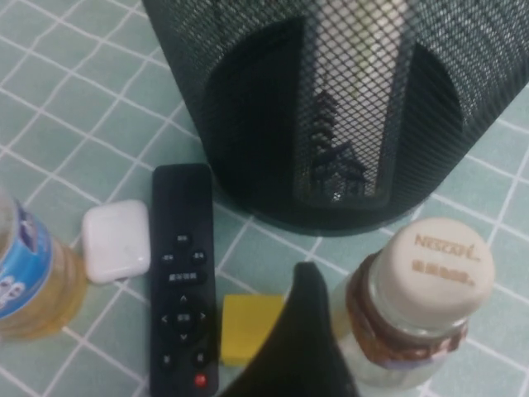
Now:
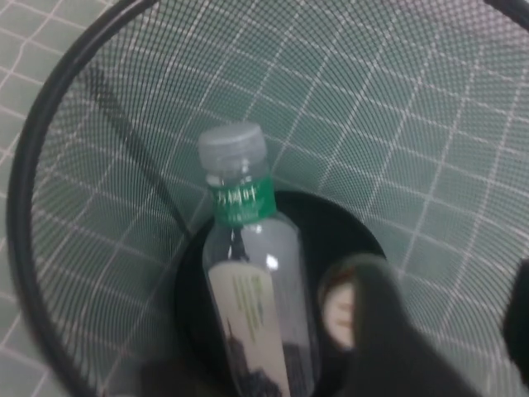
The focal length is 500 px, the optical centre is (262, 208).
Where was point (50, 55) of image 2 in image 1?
out of view
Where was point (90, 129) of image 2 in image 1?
out of view
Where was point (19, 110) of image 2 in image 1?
out of view
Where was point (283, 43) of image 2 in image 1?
out of view
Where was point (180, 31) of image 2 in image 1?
out of view
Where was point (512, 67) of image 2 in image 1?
out of view
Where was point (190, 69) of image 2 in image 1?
out of view
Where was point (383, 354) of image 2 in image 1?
on the gripper
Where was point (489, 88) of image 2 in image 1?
out of view
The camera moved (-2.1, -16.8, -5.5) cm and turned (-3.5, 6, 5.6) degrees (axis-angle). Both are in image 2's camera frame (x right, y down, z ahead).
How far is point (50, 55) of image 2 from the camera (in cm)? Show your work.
Match in image 1: out of view, so can't triangulate
Depth by eye ≈ 51.9 cm
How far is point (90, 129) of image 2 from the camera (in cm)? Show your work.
Match in image 1: out of view, so can't triangulate
Depth by eye ≈ 49.2 cm
